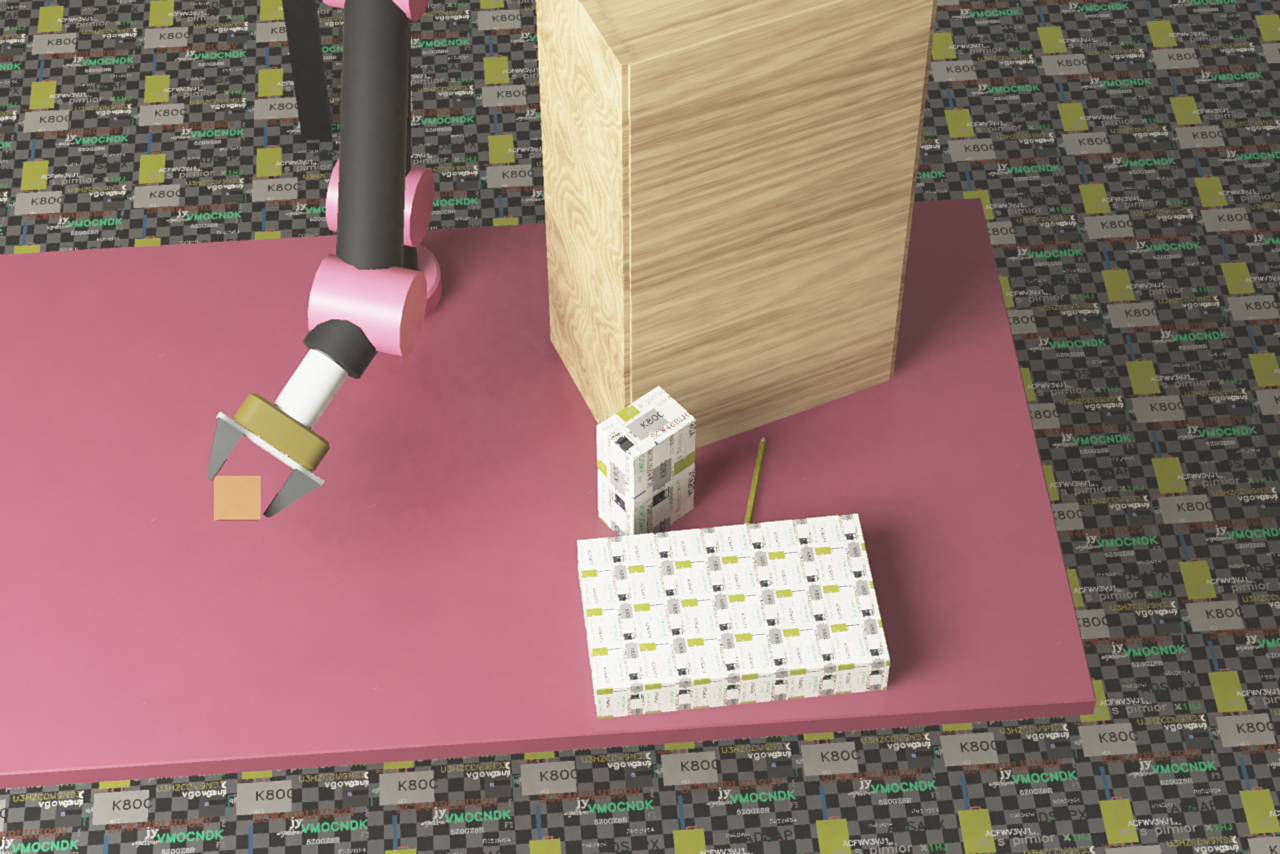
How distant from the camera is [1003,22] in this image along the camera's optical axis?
15.054ft

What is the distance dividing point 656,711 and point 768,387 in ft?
1.362

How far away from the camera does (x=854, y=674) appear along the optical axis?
262.5 cm

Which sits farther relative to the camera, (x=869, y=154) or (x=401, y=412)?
(x=401, y=412)

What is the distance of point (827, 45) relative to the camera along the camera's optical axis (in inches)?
96.90

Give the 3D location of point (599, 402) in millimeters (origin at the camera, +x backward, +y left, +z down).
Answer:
(-2847, 46, -28)

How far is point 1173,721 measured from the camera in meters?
3.639

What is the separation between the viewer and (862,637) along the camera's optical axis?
2.629 meters

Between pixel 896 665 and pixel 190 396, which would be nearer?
pixel 896 665

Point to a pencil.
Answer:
(755, 481)

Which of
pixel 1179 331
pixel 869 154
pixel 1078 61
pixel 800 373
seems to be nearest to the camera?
pixel 869 154

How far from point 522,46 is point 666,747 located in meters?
1.499

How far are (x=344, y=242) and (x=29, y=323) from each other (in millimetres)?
548

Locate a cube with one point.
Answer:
[237,498]

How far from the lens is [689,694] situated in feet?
8.585

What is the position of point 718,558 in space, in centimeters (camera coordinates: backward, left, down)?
(-269.4, -8.4, 14.0)

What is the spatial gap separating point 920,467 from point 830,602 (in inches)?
10.19

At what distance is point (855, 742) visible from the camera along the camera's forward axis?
3.618 meters

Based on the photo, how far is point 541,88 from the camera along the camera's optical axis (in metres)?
2.649
